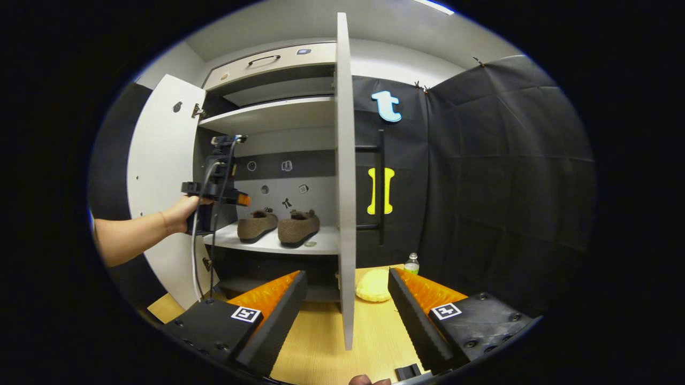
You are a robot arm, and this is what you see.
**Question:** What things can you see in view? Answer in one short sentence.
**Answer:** I can see an open cabinet, a pair of brown shoes, a person's arm, a black device with cables, a blue letter t, a yellow I-shaped piece, a small bottle and a yellow object on the wooden surface.

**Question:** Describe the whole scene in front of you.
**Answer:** A cabinet stands with its doors open, and a pair of brown shoes sits on one of its shelves. A person's arm reaches in from the left holding a black device with cables, and black sheeting covers the wall on the right. My own black and orange gripper jaws are visible at the bottom, above a light wooden surface.

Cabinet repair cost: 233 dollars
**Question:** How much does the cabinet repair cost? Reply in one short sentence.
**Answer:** The cabinet repair costs 233 dollars.

**Question:** Checking: how far is the small bottle at (411, 263) from my camera right now, in millimetres? Leave out the unit.
**Answer:** 633

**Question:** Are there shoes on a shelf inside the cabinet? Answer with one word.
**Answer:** Yes

